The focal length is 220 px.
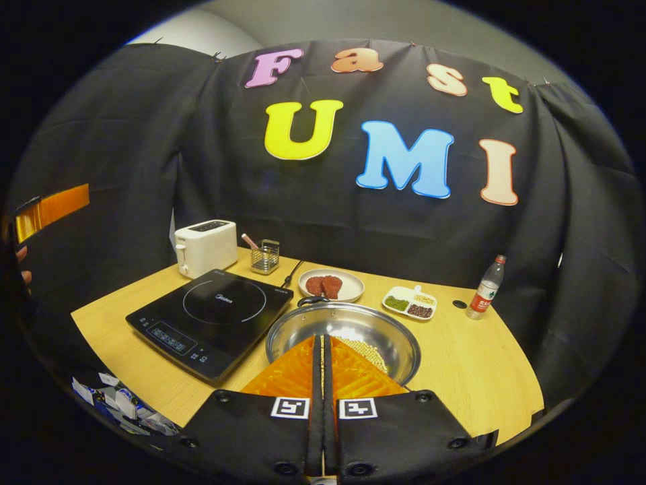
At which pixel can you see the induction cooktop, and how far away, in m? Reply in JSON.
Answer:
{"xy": [210, 316], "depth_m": 0.369}

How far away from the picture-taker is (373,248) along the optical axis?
0.83m

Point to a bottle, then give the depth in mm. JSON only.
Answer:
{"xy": [487, 288], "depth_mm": 480}

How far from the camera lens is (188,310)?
366mm

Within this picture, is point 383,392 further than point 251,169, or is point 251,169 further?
point 251,169

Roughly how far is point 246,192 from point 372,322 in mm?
804

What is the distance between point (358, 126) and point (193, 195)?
876 mm

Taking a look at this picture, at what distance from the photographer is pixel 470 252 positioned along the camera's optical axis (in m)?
0.72

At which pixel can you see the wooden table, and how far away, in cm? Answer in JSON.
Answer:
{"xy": [470, 364], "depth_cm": 32.8}

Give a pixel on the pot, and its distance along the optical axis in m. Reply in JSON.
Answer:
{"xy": [343, 331], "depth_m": 0.425}

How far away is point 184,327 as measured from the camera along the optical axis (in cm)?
31.1

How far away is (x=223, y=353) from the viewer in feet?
0.92

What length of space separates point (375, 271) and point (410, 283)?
0.16 meters

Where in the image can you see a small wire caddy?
(265, 255)

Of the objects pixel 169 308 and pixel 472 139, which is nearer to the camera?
pixel 169 308

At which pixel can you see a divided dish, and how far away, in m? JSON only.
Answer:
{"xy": [410, 302], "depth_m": 0.594}

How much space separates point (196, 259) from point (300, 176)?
1.761 ft

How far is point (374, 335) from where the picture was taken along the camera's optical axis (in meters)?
0.41

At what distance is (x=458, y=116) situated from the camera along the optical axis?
0.60m

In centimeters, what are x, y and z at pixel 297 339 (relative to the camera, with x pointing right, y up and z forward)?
(-5.0, -21.5, 38.3)

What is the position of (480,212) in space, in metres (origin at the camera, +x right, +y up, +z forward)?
(0.613, 0.137, 0.671)

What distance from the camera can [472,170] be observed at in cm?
64.4

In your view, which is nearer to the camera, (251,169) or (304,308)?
(304,308)
